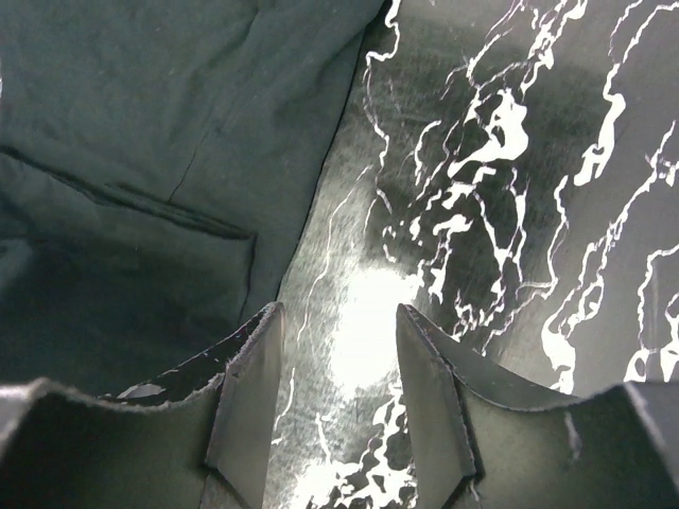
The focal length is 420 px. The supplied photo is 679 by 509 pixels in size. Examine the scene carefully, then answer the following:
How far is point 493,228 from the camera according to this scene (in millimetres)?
260

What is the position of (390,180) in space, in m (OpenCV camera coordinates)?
(0.031, -0.051, 0.269)

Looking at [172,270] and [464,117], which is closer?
[464,117]

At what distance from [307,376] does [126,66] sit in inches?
10.22

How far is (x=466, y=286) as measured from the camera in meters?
0.270

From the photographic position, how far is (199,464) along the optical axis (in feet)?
0.210

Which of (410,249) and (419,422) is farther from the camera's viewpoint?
(410,249)

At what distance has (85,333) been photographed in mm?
327

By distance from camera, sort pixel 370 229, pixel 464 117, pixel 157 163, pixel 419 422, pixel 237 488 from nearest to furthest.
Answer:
pixel 237 488 → pixel 419 422 → pixel 464 117 → pixel 370 229 → pixel 157 163

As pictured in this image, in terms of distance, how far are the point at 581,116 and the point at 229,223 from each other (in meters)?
0.235

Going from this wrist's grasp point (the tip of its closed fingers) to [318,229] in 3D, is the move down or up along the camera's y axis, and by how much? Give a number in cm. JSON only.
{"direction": "up", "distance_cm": 3.9}

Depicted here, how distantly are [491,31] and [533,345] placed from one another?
194 mm

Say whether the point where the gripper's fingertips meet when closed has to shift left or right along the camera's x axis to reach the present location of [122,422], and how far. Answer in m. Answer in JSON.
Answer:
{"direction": "left", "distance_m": 0.022}

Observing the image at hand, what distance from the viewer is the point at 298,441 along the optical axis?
315mm

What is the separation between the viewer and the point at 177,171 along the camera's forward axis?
0.984 ft

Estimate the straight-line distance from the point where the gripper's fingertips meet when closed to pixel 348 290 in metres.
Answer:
0.138

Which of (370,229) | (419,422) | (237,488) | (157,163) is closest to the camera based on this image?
(237,488)

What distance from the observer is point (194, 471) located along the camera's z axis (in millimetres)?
62

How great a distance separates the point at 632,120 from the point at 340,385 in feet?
0.814

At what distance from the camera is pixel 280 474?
1.062 ft

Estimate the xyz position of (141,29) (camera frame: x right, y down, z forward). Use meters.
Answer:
(-0.142, -0.161, 0.288)

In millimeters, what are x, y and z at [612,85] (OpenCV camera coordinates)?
(153, -99, 234)

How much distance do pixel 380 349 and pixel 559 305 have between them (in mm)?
119

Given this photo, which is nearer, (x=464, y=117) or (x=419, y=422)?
(x=419, y=422)

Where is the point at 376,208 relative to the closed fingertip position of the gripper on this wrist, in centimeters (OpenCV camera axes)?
(2.3, -5.3, 12.5)

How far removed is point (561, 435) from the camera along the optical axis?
0.044m

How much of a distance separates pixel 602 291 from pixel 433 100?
15.6 centimetres
